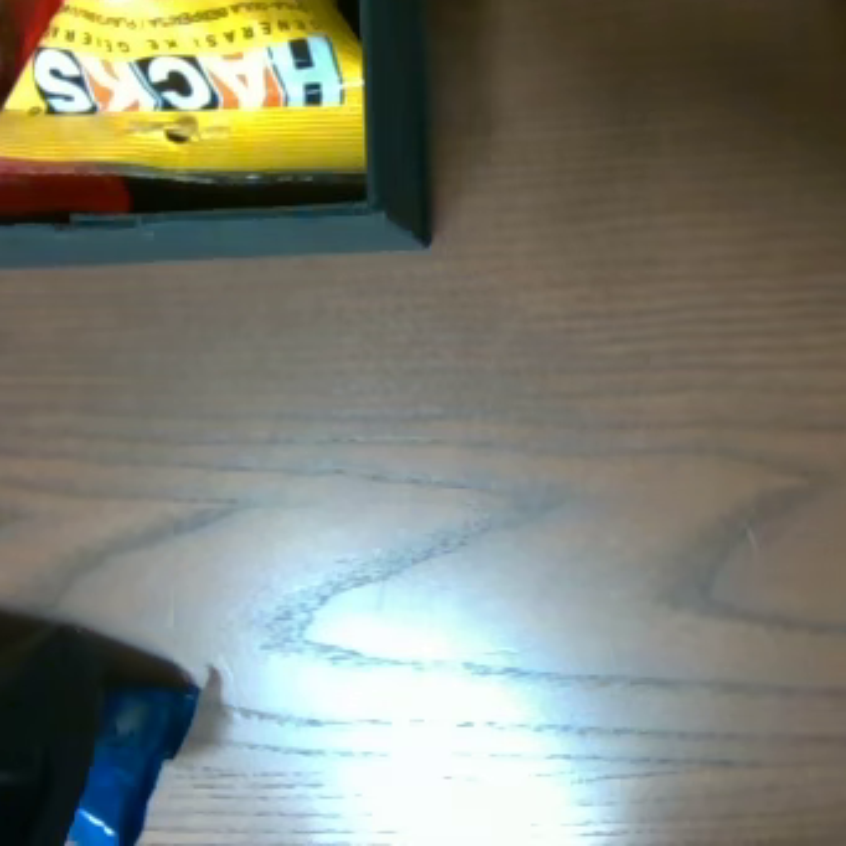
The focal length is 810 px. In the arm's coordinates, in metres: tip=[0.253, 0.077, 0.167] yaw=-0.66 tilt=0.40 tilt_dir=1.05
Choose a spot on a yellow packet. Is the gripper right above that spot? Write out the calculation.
Yellow packet: at (189, 78)
Where the gripper would land: (518, 482)
Offset right in the picture ≈ -0.090 m
Offset up in the picture ≈ 0.118 m
Picture right, in the arm's axes = (cos(yaw), sin(yaw)) = (cos(-0.66), sin(-0.66)) = (0.790, -0.613)
Picture up, in the arm's axes = (-sin(yaw), cos(yaw)) = (0.613, 0.790)
Move = offset right · picture right + offset up · picture up = -0.090 · (0.790, -0.613) + 0.118 · (0.613, 0.790) = (0.001, 0.148) m
New position = tip + move = (0.253, 0.077) + (0.001, 0.148) = (0.254, 0.225) m
Length of the move = √(0.001² + 0.148²) = 0.148 m
Lined up (within 0.02 m)? 0.148 ≥ 0.02, so no
